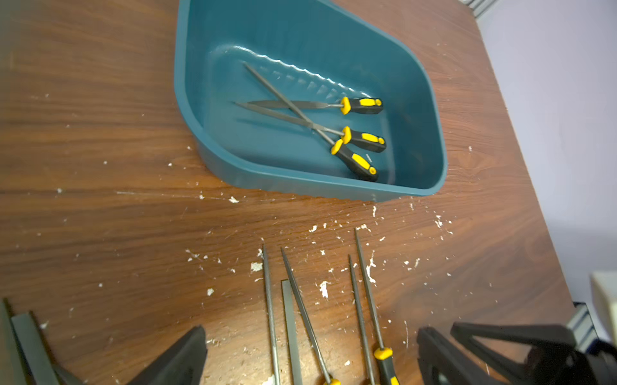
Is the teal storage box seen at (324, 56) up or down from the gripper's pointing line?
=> Shift up.
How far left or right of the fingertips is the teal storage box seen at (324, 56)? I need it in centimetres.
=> Estimate: 1.7 cm to the right.
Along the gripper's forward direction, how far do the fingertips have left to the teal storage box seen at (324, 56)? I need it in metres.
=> 0.220 m forward.
